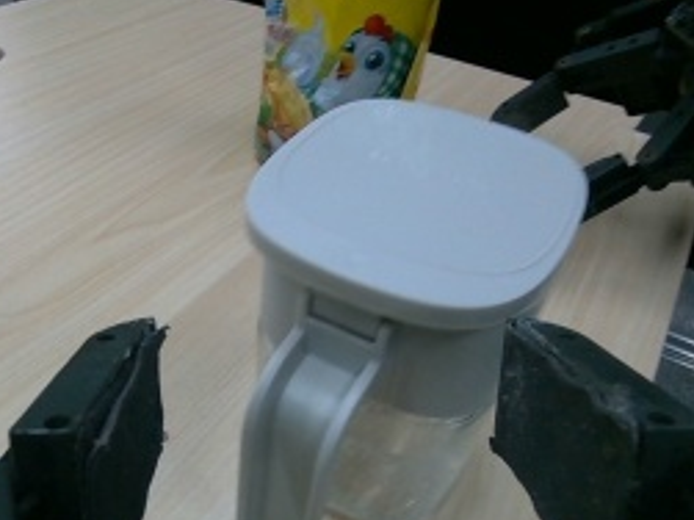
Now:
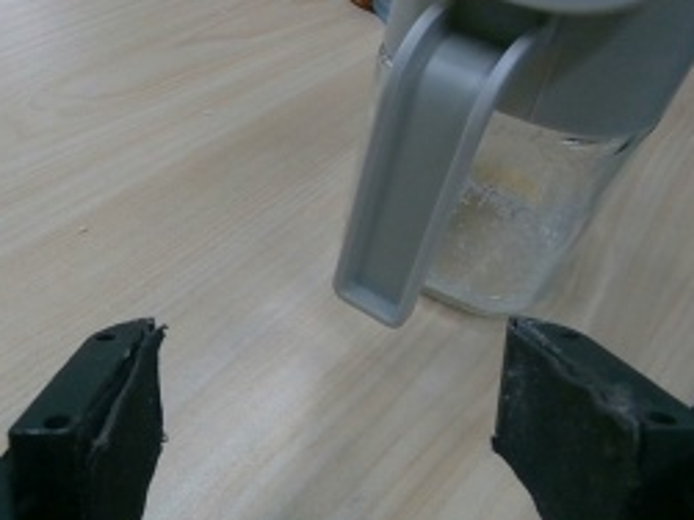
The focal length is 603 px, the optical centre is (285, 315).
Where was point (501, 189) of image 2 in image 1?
[380, 445]
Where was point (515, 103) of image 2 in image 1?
[374, 397]
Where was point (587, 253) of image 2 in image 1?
[486, 437]
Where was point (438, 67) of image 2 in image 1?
[293, 398]
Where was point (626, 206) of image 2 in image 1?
hidden
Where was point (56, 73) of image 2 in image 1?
out of view
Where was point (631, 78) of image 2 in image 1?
[471, 374]
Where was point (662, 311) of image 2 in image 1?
hidden
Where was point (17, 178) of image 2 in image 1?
out of view
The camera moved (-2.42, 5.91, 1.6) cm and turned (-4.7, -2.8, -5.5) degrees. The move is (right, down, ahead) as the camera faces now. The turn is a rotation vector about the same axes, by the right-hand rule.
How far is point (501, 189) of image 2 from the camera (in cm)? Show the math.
Same point in image 1: (380, 445)
Lens distortion: small
Without the rotation = (380, 445) rotated by (4.7, 2.8, 5.5) degrees = (398, 405)
Disparity in y = 405 - 189 = 216 px
Pixels from centre = 405 - 315 = 90 px
Depth = (focal length * move down - pixels from centre * move ahead) / disparity = (603 * 5.91 - 90 * 1.6) / 216 = (3563.73 - 144) / 216 = 3419.73 / 216 = 15.8 cm
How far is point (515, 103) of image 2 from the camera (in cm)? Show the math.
Same point in image 1: (374, 397)
Lens distortion: small
Without the rotation = (374, 397) rotated by (4.7, 2.8, 5.5) degrees = (398, 357)
Disparity in y = 357 - 103 = 254 px
Pixels from centre = 357 - 315 = 42 px
Depth = (focal length * move down - pixels from centre * move ahead) / disparity = (603 * 5.91 - 42 * 1.6) / 254 = (3563.73 - 67.2) / 254 = 3496.53 / 254 = 13.8 cm
